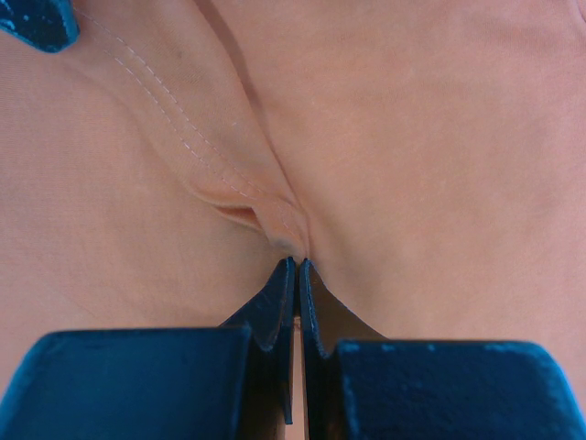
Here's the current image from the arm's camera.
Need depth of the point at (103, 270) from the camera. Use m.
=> Around 0.147 meters
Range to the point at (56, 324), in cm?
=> Around 15.2 centimeters
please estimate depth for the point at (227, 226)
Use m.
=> Around 0.146 meters
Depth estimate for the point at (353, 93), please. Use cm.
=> Around 13.5 centimeters
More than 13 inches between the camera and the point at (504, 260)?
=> No
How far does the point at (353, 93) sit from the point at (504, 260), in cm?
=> Around 10.1 centimeters
